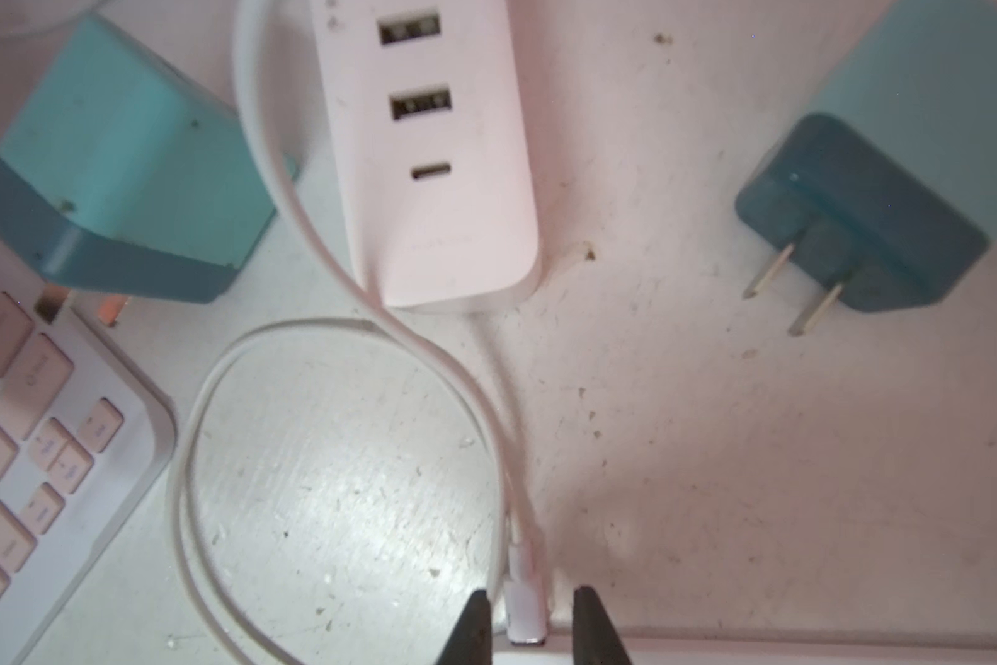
what in-plane offset gets the end effector aligned with the keyboard seen at [63, 432] in the wrist cam view
[cm] Answer: Left 14.6cm, then up 1.4cm.
Along the tool's pointing axis, how far past the tip is the keyboard seen at [63, 432] (cm)? Answer: About 4.4cm.
